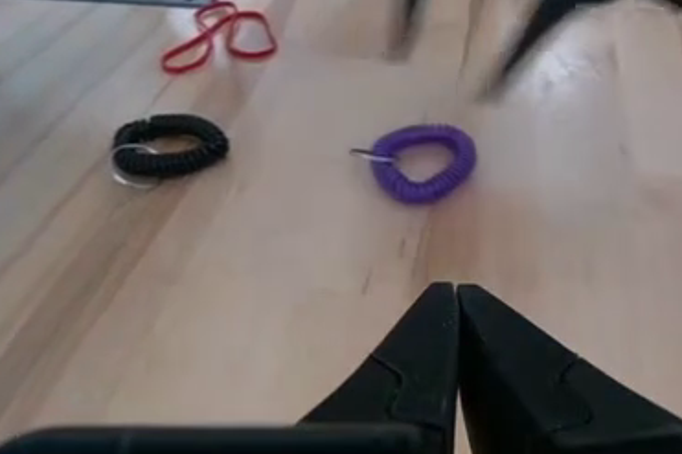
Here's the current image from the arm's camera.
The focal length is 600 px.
Q: in this photo, which way does the black coil at column 151, row 166 have to slide to end up at the purple coil at column 429, row 190: right or left?
A: Right
Q: Is the black coil at column 151, row 166 narrower than a width of 4 centimetres?
A: No
